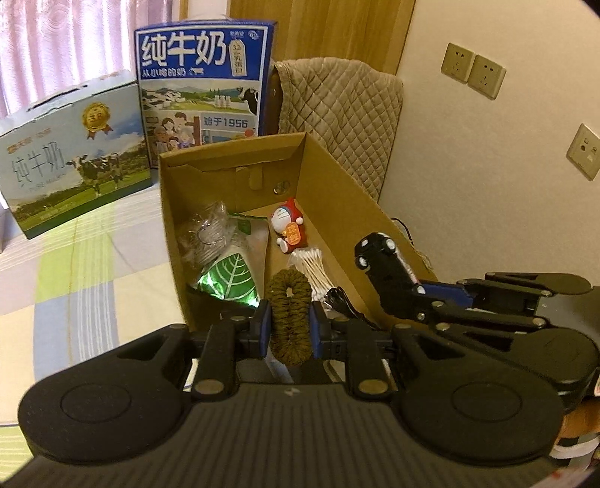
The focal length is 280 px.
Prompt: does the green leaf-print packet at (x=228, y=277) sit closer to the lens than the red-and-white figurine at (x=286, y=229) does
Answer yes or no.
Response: Yes

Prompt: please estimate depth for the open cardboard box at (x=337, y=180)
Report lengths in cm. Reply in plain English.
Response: The open cardboard box at (x=337, y=180) has a depth from the camera of 35.2 centimetres.

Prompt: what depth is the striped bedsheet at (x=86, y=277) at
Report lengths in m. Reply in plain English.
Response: The camera is separated from the striped bedsheet at (x=86, y=277) by 0.324 metres.

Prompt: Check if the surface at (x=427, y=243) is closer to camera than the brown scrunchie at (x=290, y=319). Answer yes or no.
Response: No

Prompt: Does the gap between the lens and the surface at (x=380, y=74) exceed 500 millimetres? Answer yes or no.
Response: Yes

